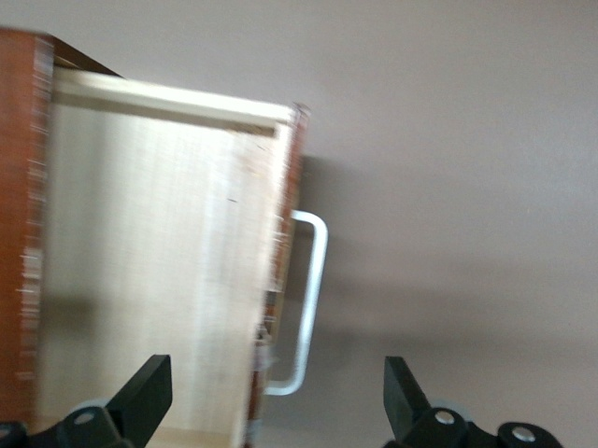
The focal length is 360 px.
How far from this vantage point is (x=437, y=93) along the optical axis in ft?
1.413

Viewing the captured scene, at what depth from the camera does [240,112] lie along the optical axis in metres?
0.274

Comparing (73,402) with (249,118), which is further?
(73,402)

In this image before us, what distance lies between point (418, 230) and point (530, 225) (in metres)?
0.139

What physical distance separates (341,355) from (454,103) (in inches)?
13.48

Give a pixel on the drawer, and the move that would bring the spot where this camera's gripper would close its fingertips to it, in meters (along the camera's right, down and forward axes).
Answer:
[159,271], offset (-0.124, -0.022, 0.175)

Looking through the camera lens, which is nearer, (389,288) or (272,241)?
(272,241)

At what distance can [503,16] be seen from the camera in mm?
421

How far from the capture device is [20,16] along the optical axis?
0.427 m

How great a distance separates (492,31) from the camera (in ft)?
1.386

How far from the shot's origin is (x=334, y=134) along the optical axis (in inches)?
17.20

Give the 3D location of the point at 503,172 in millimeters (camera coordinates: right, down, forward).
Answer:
(245, -68, 439)

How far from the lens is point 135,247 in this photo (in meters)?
0.335

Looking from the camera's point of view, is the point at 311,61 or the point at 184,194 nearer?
the point at 184,194

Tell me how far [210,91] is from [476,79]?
319 millimetres

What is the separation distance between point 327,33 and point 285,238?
28.4 centimetres

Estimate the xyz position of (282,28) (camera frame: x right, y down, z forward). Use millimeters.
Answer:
(-23, -236, 425)

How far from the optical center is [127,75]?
0.434m
